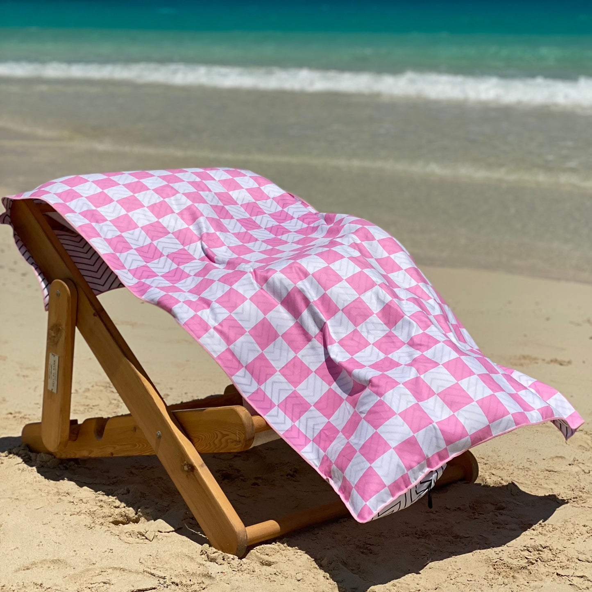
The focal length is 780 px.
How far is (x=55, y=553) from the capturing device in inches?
99.5

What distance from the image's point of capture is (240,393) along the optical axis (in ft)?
8.46

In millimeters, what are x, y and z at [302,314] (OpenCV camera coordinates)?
(20, 62, 2549)

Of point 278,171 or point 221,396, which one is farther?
point 278,171

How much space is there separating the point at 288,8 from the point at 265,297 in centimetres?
3121

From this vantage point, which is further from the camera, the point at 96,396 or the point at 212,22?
the point at 212,22

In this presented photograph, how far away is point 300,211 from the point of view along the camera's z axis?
10.8 ft

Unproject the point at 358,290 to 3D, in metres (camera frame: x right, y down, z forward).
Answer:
(0.21, -0.02, 2.61)

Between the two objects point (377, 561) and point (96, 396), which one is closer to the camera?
point (377, 561)

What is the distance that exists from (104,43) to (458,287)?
18.5 m

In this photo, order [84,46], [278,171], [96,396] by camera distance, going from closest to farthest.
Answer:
[96,396] < [278,171] < [84,46]

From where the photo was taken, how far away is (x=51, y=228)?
2936 millimetres

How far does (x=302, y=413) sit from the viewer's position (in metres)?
2.48

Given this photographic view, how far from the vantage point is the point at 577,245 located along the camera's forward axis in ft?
20.0

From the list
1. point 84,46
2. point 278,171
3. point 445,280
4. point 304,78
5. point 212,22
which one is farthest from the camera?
point 212,22

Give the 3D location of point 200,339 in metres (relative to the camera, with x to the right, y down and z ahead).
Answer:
(-0.31, 0.14, 2.54)

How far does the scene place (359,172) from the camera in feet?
26.6

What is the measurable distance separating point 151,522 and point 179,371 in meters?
1.47

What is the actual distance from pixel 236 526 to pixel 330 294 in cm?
80

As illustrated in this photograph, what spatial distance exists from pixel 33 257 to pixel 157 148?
6.58 meters

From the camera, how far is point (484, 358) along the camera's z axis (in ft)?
8.67

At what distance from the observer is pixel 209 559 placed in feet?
8.21

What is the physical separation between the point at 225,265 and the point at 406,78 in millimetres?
11668
